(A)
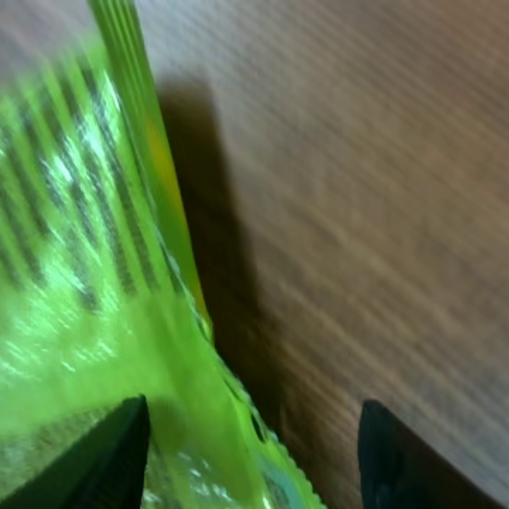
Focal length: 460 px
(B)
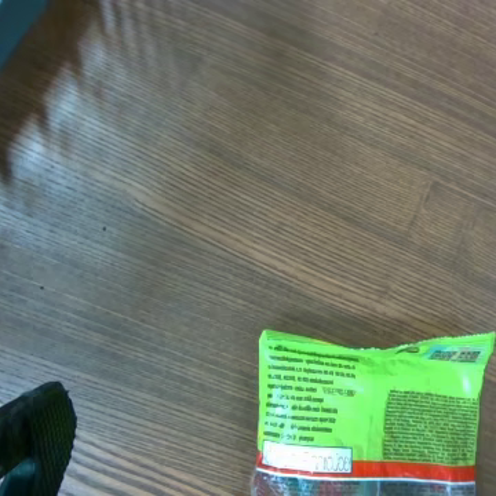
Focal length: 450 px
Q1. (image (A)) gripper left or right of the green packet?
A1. Right.

